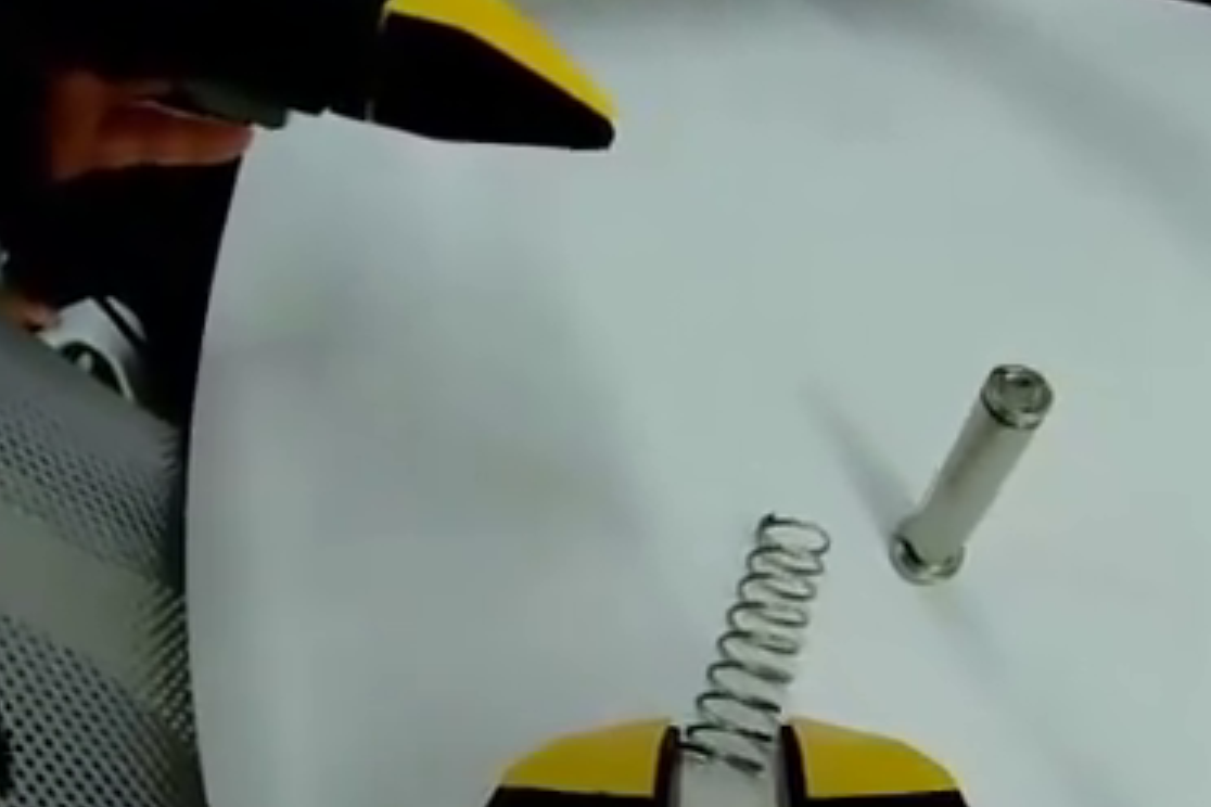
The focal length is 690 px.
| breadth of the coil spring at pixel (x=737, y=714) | 1.6 cm |
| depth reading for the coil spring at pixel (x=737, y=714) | 12.6 cm |
